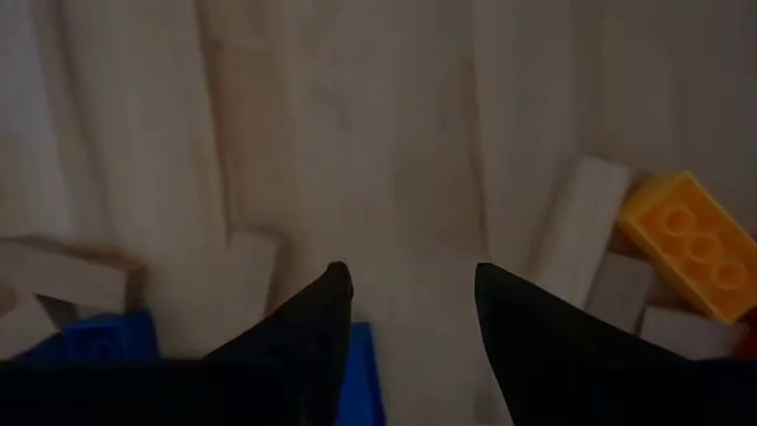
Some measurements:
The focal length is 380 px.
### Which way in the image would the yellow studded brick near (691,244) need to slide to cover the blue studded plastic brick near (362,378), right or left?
left

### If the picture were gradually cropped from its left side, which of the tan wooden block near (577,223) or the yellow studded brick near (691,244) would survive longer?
the yellow studded brick

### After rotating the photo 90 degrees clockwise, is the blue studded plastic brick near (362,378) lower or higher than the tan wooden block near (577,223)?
higher

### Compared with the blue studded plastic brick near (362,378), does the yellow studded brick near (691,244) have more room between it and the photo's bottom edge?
yes

